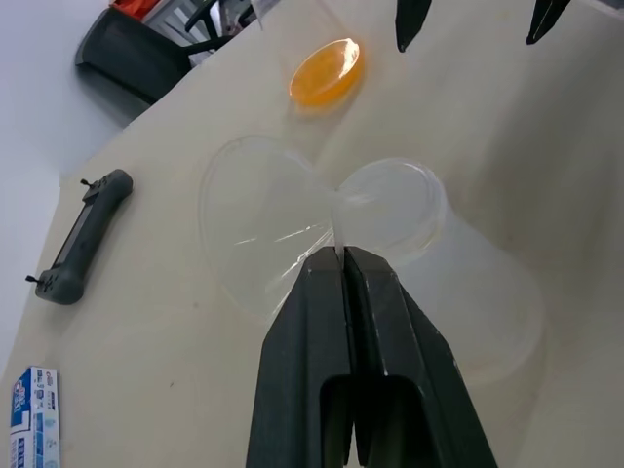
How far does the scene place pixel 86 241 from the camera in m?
0.584

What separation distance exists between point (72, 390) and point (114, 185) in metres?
0.315

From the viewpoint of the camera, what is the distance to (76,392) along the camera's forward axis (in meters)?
0.452

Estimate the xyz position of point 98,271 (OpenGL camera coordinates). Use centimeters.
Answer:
(-31.2, -5.3, -57.0)

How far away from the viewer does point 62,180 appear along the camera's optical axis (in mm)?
870

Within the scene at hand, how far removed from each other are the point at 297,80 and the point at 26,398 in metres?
0.494

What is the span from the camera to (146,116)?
32.16 inches

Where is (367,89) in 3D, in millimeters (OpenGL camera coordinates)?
(62, 156, -410)

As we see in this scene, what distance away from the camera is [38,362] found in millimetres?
535

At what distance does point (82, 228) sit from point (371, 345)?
0.644 m

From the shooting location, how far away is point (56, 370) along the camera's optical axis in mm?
493

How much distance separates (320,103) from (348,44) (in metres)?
0.087

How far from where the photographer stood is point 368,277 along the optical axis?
0.242ft

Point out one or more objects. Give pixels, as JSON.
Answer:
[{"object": "clear funnel", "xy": [258, 230]}]

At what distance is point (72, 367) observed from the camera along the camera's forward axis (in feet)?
1.582

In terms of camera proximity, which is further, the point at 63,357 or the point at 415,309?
the point at 63,357
